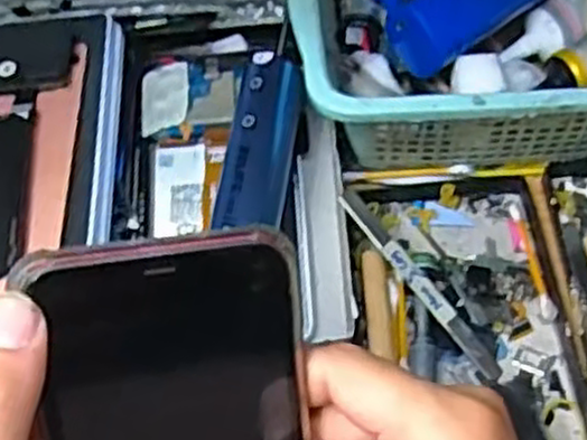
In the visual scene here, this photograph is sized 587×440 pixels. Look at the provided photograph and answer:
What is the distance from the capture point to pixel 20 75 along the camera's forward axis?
42.2cm

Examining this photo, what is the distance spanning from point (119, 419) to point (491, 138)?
243 mm

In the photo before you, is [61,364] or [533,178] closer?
[61,364]

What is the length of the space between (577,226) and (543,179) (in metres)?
0.033

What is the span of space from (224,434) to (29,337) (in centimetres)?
6.8

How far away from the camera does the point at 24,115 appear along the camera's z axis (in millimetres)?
406

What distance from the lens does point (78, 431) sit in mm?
246

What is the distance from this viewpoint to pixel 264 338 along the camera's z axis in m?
0.251

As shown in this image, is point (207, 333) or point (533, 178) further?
point (533, 178)

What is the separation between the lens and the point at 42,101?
0.410 meters

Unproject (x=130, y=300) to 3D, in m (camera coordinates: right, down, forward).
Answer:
(-0.045, 0.023, 0.240)

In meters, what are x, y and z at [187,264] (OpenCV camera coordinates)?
(-0.029, 0.013, 0.240)

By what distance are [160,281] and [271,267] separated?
3.1cm

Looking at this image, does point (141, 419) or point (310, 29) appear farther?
point (310, 29)

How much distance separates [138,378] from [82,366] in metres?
0.016

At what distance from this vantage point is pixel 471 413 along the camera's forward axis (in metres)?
0.237

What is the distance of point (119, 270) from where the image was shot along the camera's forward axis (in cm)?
23.7

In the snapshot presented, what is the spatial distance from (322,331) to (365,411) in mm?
131

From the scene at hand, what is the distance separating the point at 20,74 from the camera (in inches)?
16.62

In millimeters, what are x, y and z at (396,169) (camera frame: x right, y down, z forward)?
(55, -26, 435)

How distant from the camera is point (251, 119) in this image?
38.5 centimetres
